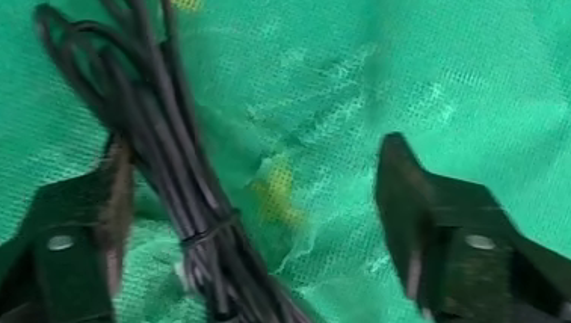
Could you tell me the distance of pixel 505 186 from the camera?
0.744ft

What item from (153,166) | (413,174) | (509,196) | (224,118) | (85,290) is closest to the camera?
(85,290)

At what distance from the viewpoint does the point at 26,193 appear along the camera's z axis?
17.2 centimetres

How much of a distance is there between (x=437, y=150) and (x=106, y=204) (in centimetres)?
12.6

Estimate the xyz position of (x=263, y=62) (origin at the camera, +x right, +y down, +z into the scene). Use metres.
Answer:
(-0.007, -0.030, 0.196)

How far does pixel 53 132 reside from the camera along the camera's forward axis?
17.5 cm

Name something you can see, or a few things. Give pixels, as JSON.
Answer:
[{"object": "thin bundled wire", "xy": [163, 123]}]

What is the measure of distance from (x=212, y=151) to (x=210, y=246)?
0.111ft

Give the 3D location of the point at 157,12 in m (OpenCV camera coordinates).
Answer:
(-0.036, -0.042, 0.183)

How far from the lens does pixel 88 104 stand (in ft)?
0.558

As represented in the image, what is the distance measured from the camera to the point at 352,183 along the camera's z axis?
0.207 meters

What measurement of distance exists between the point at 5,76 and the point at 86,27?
26mm

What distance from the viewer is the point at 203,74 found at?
0.621 feet

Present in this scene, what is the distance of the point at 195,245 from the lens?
16.7 cm

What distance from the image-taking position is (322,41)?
7.97 inches

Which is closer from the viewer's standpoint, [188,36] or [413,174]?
[413,174]

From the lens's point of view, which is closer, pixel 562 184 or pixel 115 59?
pixel 115 59

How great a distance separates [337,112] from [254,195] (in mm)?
37
